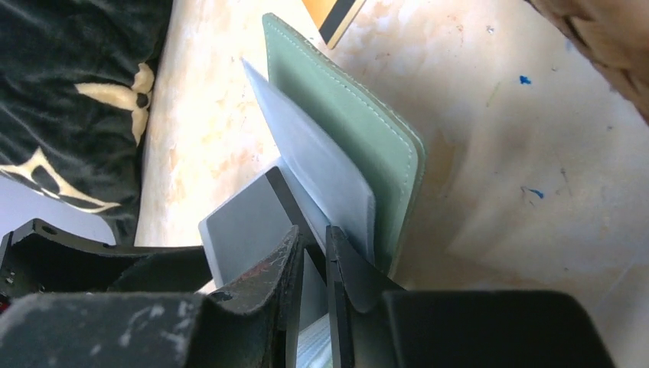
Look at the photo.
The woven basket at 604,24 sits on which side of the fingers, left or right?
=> right
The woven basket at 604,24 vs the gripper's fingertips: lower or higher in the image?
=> higher
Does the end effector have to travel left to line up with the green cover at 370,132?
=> no
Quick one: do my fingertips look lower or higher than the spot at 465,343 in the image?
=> higher
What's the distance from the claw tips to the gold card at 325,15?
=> about 115 millimetres
